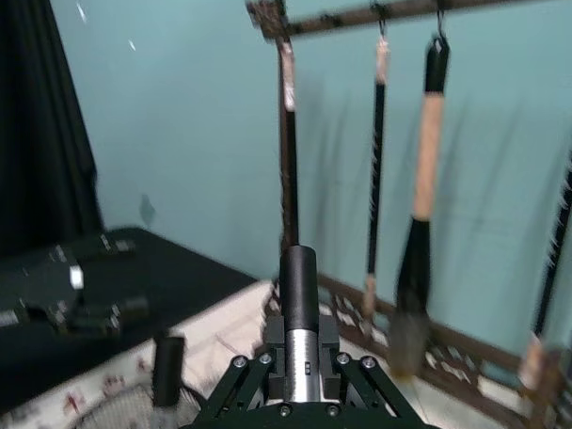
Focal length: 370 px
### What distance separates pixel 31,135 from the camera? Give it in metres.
Roughly 0.657 m.

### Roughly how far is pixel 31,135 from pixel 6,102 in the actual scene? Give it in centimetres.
Roughly 6.3 cm.

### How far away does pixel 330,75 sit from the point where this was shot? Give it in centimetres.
Roughly 27.6 cm.

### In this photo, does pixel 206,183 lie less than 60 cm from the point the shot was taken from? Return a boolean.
True

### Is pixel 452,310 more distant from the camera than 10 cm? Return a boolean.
True

